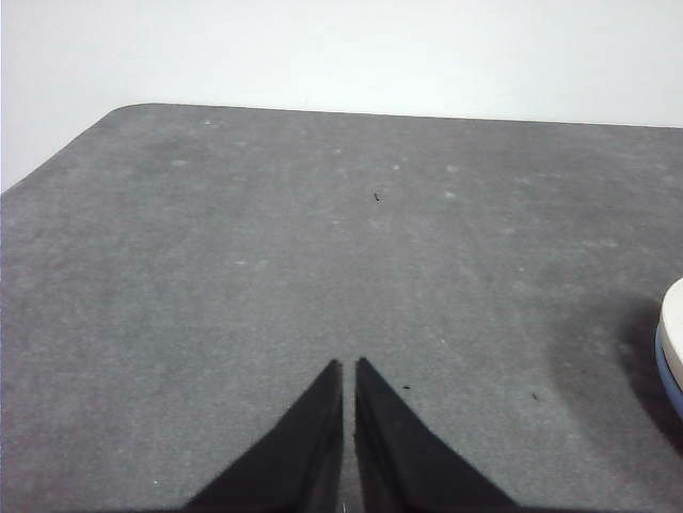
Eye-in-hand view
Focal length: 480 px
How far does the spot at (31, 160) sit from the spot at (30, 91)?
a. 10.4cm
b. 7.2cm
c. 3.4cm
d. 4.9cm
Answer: a
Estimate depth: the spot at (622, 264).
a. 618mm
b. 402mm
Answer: b
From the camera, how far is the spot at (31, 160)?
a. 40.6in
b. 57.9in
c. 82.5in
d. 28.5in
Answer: d
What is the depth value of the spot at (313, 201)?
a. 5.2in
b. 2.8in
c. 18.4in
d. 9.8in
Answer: c
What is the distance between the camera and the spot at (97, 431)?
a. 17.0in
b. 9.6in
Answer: b
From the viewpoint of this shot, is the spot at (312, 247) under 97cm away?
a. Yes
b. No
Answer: a
